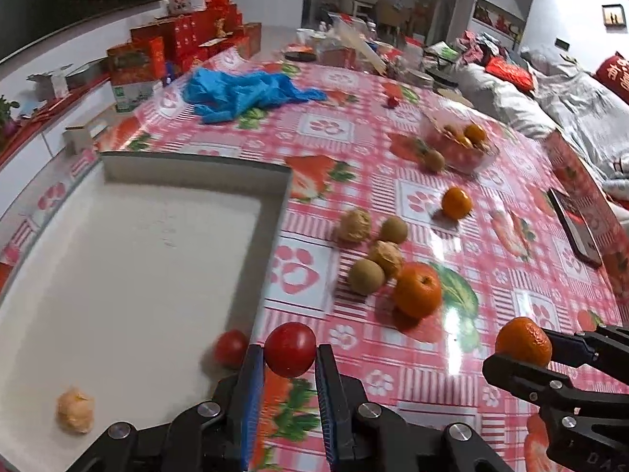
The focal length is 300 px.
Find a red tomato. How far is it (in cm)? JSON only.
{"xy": [290, 349], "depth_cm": 11.3}
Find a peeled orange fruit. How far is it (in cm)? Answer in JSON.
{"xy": [76, 411], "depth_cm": 12.9}
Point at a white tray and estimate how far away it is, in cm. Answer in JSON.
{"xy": [124, 256], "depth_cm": 21.7}
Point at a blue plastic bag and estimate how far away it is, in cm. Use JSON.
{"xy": [240, 93], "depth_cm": 35.2}
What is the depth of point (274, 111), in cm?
37.9
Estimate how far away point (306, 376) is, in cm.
18.3
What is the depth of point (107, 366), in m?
0.168
